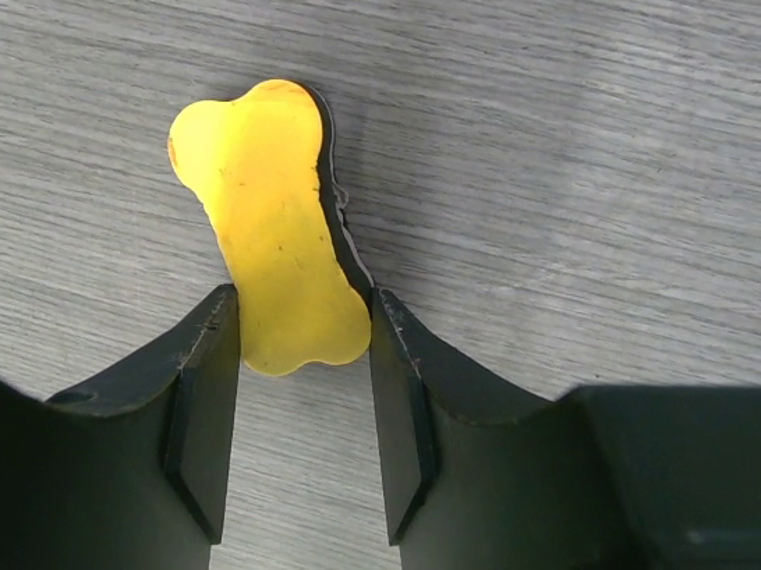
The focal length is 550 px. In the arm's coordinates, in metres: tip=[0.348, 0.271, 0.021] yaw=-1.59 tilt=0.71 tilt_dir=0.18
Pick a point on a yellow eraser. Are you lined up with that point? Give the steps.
Yellow eraser: pixel (254, 155)
Going straight down, the gripper lands at: (306, 300)
Offset right in the picture ≈ -0.009 m
Offset up in the picture ≈ 0.040 m
Picture right, in the arm's axes = (cos(yaw), sin(yaw)) = (cos(-1.59), sin(-1.59)) = (-0.019, -1.000)
Picture up, in the arm's axes = (-sin(yaw), cos(yaw)) = (1.000, -0.019)
Move = offset right × picture right + offset up × picture up = -0.009 × (-0.019, -1.000) + 0.040 × (1.000, -0.019) = (0.040, 0.008) m
Goal = tip + move = (0.348, 0.271) + (0.040, 0.008) = (0.388, 0.279) m
Length of the move = √(0.040² + 0.008²) = 0.041 m
Lined up (within 0.02 m)? 0.041 ≥ 0.02, so no
